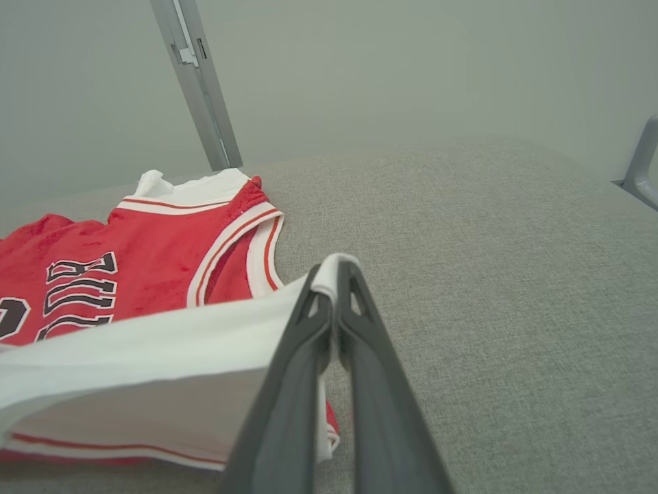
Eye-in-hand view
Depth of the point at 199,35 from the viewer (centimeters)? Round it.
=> About 59 centimeters
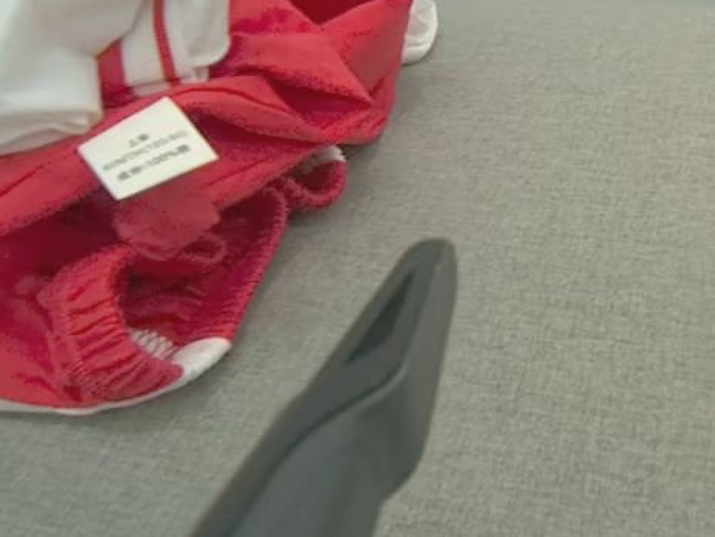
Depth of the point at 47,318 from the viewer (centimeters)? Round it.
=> About 24 centimeters
